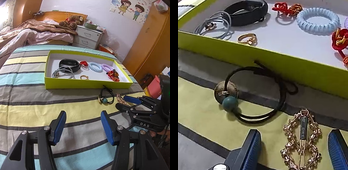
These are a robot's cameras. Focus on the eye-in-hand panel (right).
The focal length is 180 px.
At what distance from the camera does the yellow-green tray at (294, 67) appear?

13.4 cm.

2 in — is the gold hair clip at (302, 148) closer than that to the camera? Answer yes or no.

No.

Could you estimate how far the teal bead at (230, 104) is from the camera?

14.3 cm.

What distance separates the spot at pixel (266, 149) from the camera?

12.2 cm.

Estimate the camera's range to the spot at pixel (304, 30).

19.6 cm.

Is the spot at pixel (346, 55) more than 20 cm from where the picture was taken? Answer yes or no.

No.

